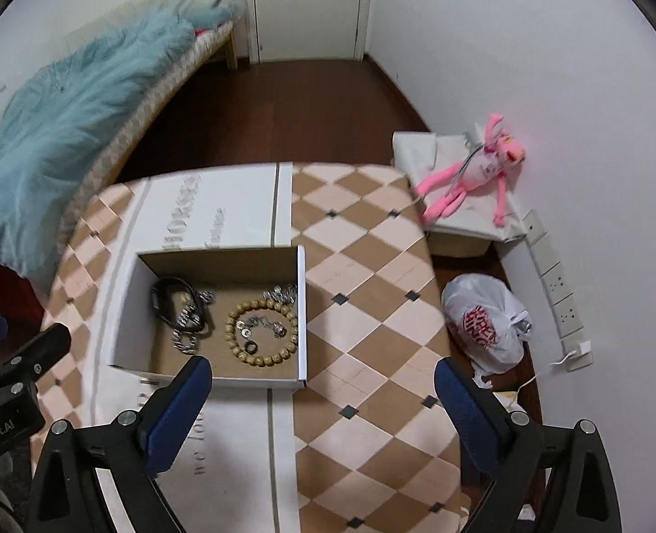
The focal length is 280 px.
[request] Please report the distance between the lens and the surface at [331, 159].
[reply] 44.4 inches.
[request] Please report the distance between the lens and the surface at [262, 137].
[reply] 47.0 inches.
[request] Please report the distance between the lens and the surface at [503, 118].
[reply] 25.4 inches.
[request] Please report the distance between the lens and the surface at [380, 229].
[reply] 14.1 inches.
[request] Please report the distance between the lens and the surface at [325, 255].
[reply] 13.1 inches.
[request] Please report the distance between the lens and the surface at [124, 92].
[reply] 18.8 inches.
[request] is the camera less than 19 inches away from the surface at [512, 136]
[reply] No.
